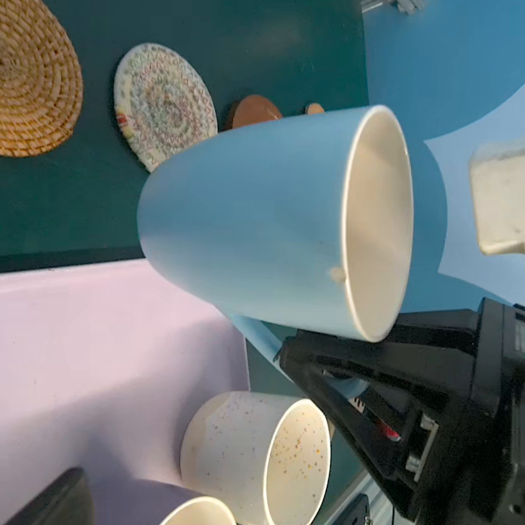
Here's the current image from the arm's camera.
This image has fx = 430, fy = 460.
- the light blue cup long side: 11.5 centimeters
